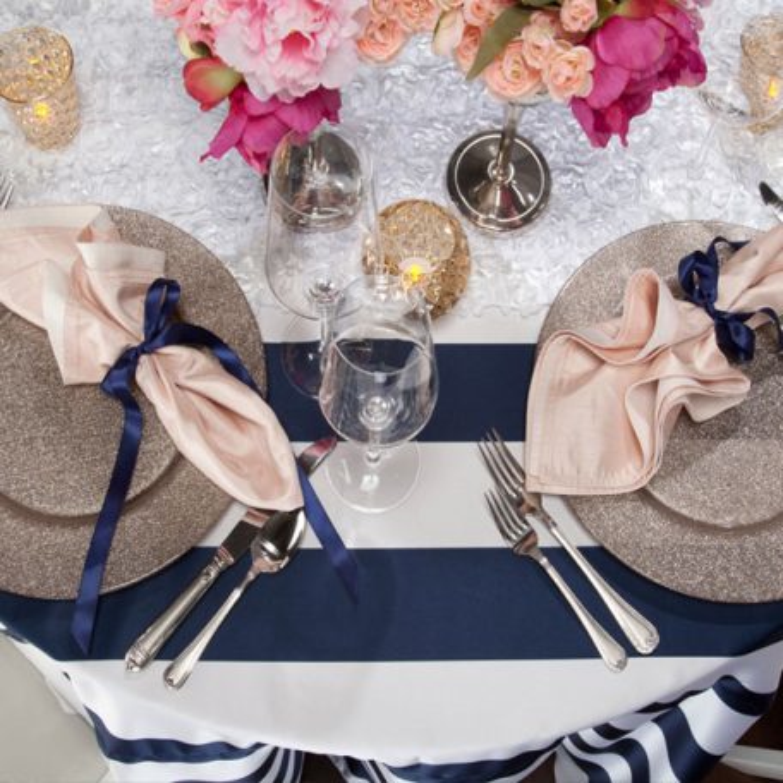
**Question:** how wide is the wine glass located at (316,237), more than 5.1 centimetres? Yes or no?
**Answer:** Yes.

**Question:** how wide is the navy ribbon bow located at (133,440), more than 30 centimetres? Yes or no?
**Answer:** No.

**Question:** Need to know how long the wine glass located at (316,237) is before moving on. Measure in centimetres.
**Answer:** 20.0

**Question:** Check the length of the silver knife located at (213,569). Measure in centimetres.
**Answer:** 22.2

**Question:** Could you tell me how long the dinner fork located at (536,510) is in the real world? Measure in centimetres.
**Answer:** 20.5

